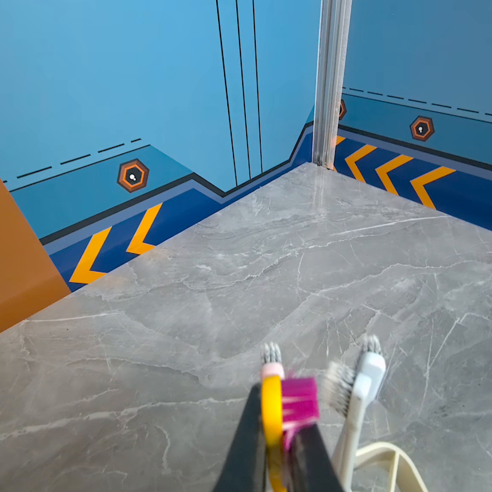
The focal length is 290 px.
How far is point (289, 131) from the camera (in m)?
0.643
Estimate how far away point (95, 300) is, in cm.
38.8
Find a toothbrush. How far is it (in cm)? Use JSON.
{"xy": [351, 387], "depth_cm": 10.4}
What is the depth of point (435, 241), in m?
0.475
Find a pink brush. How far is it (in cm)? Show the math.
Pixel: (300, 394)
Edge pixels: (282, 415), (319, 413)
Size in pixels = √((319 - 282)² + (415 - 413)²) = 37 px
Real size ≈ 1.0 cm
Distance = focal length · real size / size in pixels = 290 · 1.0 / 37 = 7.8 cm
